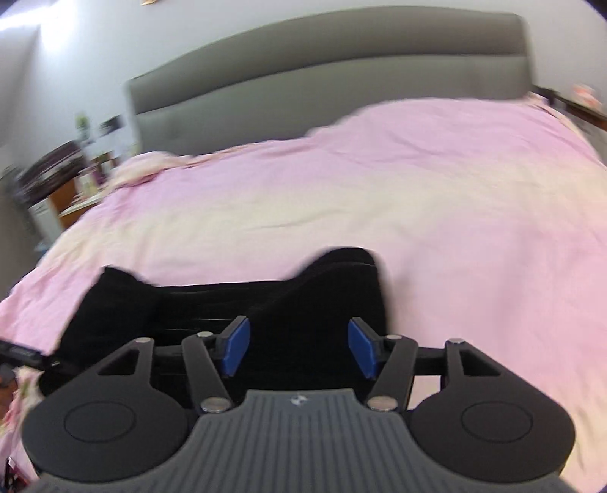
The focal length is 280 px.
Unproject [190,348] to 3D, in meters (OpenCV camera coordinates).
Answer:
(-0.036, 0.030, 0.084)

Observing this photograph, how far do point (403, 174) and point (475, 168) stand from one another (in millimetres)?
142

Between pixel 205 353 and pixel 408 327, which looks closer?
pixel 205 353

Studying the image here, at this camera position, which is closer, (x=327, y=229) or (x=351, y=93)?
(x=327, y=229)

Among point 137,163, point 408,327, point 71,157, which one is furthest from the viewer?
point 71,157

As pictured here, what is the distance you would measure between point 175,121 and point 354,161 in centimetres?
93.3

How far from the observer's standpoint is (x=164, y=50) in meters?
1.042

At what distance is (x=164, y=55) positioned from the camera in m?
1.060

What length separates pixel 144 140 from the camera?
119.2 cm

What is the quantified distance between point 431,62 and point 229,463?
1162mm

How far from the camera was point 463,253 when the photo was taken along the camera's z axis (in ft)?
0.992

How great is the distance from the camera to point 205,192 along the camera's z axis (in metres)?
0.633

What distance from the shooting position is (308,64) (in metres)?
0.907

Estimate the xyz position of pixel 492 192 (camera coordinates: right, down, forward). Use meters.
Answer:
(0.306, -0.101, 0.382)

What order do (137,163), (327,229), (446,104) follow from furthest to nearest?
(137,163) > (446,104) > (327,229)

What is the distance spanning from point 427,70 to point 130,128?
1.550 m

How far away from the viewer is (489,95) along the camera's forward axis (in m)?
0.781

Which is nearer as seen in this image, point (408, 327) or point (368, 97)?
point (408, 327)

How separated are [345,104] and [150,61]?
3.529ft

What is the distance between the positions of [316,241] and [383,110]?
1.700ft

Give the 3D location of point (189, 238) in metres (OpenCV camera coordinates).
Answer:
(-0.208, -0.031, 0.492)

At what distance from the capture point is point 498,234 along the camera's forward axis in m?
0.312

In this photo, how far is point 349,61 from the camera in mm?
866
